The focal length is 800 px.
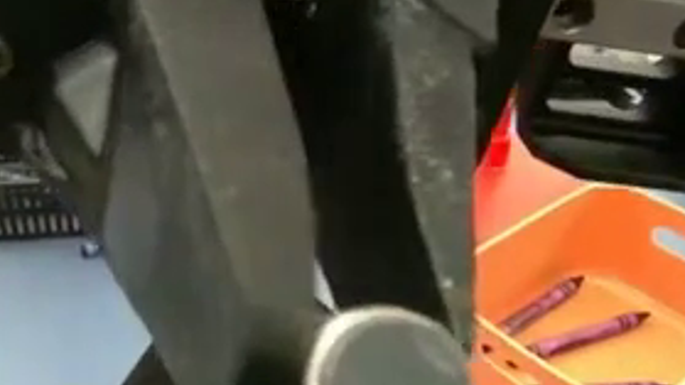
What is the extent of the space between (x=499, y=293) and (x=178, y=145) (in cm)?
40.4

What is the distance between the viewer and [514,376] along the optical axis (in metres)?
0.388

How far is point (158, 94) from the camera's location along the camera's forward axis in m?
0.066

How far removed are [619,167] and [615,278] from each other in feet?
1.200

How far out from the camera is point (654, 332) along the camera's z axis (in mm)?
471

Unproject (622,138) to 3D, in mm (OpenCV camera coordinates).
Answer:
(49, -9, 156)

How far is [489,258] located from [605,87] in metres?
0.284

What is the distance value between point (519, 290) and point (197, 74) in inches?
16.53

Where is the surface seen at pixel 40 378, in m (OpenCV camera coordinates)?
(-0.155, 0.097, 0.389)

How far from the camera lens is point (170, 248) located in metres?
0.066

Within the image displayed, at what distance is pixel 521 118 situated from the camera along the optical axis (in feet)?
0.494

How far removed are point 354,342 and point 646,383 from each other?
0.416 meters

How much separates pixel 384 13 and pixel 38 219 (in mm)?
432

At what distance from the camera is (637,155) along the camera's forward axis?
15.5cm

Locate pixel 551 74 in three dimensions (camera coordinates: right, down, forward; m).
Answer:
(0.035, -0.020, 0.148)

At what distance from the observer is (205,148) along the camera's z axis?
61 mm

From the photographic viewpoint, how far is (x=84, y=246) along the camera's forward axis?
47.5 centimetres

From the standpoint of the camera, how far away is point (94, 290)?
1.467 feet
